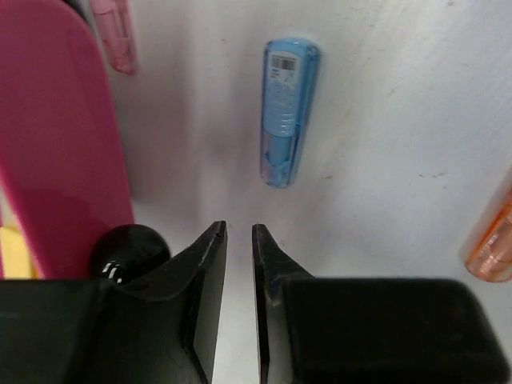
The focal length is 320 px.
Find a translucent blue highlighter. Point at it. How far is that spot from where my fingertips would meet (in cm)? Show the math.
Where the fingertips would meet: at (238, 230), depth ≈ 14.9 cm
Translucent blue highlighter: at (292, 59), depth ≈ 15.1 cm
Ahead = object depth - fingertip depth = 15.1 - 14.9 = 0.2 cm
Right of the fingertips ≈ 2.6 cm
Down from the fingertips ≈ -8.2 cm
Distance = √(ahead² + right² + down²) = √(0.2² + 2.6² + (-8.2)²) = 8.6 cm
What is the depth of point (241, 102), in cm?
19.2
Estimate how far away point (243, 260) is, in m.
0.258
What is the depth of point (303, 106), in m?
0.164
